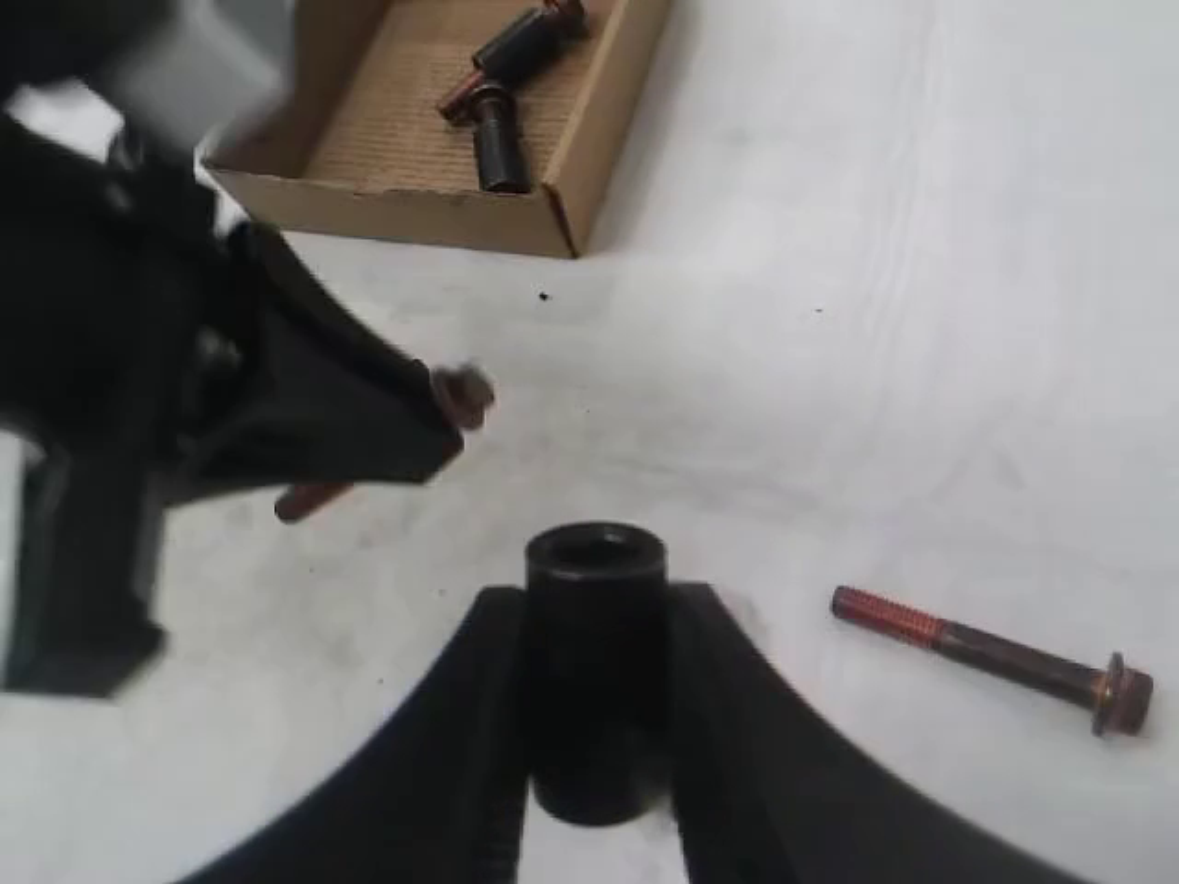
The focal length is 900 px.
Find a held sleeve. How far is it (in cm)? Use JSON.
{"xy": [594, 684], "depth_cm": 10.5}
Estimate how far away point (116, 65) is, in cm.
14.0
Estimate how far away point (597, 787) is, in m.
0.108
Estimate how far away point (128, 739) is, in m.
0.297
